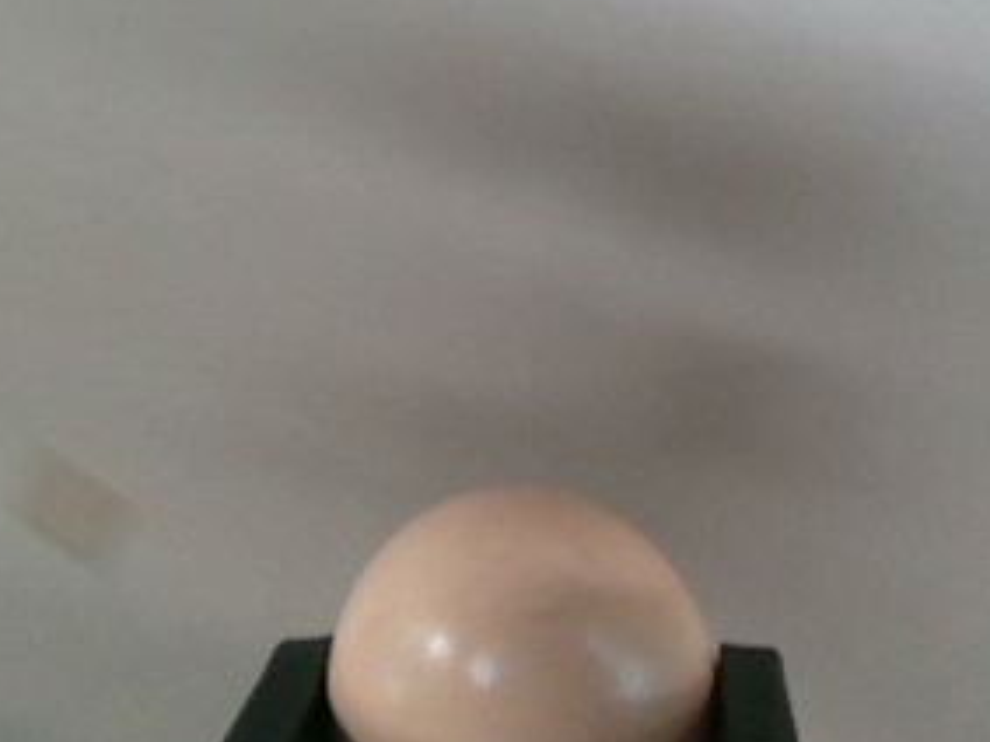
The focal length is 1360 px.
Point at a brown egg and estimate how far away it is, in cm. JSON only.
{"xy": [526, 659], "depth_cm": 13.6}
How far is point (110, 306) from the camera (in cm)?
34.1
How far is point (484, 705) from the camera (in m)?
0.135
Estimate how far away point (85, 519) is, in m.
0.353
